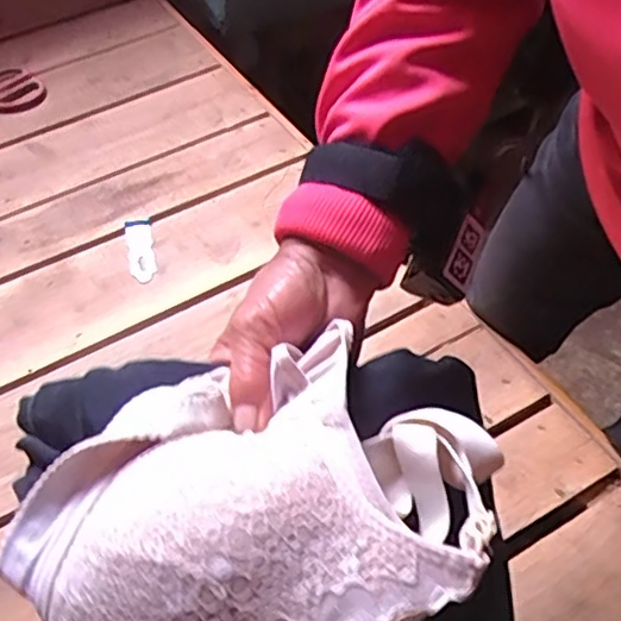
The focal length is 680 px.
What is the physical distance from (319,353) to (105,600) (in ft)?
0.46

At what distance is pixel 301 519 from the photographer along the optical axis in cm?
25.6

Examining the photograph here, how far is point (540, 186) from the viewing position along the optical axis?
0.60 meters

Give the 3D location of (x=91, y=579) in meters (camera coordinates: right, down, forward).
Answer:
(-0.088, 0.108, 0.255)

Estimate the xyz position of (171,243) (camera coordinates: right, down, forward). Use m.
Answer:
(-0.163, -0.077, 0.783)

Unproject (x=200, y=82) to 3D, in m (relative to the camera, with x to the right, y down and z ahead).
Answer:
(-0.157, -0.316, 0.960)

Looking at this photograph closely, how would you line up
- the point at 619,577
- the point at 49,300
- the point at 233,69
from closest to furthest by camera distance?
1. the point at 619,577
2. the point at 49,300
3. the point at 233,69

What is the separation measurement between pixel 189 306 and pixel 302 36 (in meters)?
0.69

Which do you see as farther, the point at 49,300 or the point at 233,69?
the point at 233,69

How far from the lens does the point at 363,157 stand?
0.35 meters

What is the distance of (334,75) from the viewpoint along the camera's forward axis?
0.36 m

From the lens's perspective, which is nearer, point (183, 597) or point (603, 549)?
point (183, 597)

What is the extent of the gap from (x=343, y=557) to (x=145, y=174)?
26.94 inches

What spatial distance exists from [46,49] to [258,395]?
0.85m

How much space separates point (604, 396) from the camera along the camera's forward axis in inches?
49.38

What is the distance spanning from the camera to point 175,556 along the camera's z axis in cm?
24.2

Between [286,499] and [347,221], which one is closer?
[286,499]

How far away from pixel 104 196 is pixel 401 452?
62.8 cm

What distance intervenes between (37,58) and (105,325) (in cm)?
48.0

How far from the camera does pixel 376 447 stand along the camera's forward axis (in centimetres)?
29.9

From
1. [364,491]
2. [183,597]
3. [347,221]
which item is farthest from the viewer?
[347,221]

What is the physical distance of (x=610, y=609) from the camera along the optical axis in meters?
0.55

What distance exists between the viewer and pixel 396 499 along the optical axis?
0.30m
